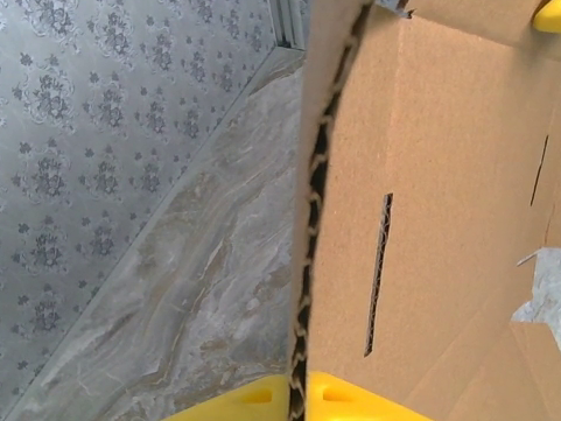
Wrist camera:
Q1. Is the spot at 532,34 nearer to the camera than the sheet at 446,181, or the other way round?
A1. the sheet at 446,181

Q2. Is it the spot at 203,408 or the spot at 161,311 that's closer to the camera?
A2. the spot at 203,408

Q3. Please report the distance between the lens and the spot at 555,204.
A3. about 395 mm

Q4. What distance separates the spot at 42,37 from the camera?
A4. about 464 mm

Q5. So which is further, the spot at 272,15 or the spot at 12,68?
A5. the spot at 272,15

